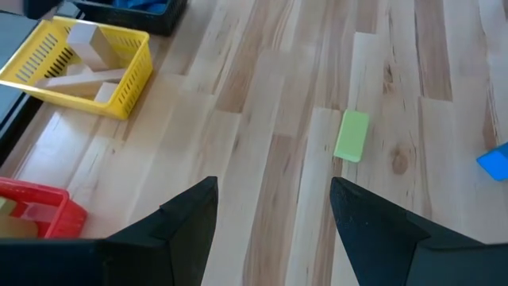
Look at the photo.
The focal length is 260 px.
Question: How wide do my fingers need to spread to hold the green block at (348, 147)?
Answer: The green block at (348, 147): about 0.030 meters.

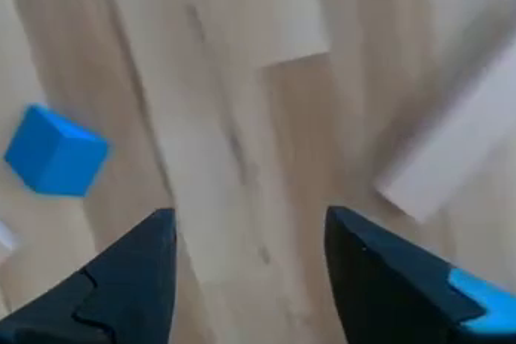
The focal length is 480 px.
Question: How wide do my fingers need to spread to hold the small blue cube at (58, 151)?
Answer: The small blue cube at (58, 151): about 0.040 meters.

